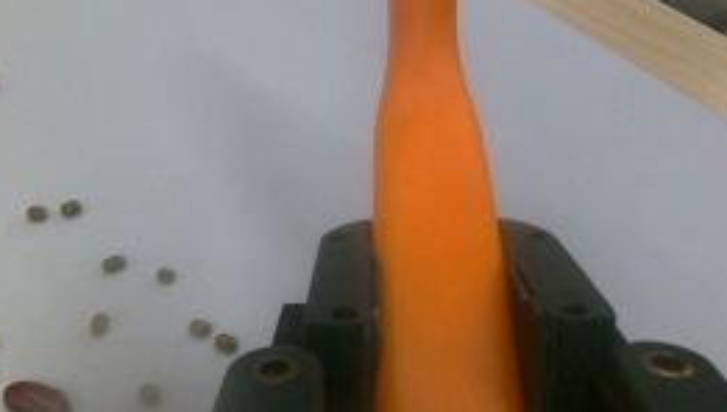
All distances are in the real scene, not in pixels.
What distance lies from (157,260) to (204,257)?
0.013 metres

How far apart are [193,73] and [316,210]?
75 mm

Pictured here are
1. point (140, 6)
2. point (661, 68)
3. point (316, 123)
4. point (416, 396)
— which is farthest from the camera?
point (661, 68)

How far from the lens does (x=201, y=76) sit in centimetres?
22.2

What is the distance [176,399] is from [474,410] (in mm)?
97

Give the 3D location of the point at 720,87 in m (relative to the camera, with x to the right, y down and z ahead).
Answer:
(0.175, -0.058, 0.295)

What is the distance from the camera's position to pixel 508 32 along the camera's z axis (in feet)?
0.867

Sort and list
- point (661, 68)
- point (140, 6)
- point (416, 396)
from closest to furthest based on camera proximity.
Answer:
point (416, 396) < point (140, 6) < point (661, 68)

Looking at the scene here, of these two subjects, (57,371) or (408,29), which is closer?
(408,29)

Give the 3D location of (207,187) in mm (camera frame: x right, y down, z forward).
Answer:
(-48, -5, 190)

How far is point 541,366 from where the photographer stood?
0.239 feet

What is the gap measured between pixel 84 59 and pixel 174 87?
35mm

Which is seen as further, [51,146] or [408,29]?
[51,146]

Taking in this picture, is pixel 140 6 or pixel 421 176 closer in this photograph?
pixel 421 176

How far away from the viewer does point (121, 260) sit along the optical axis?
0.555 ft

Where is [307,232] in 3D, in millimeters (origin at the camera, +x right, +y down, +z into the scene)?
(-17, 8, 184)

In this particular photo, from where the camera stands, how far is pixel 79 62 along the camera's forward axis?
0.219m

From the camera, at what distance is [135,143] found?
0.651 ft

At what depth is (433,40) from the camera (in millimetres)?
94

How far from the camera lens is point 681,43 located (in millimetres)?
315

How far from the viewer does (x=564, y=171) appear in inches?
8.46

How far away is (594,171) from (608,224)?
0.024 meters

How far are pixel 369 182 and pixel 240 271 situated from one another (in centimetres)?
5.3
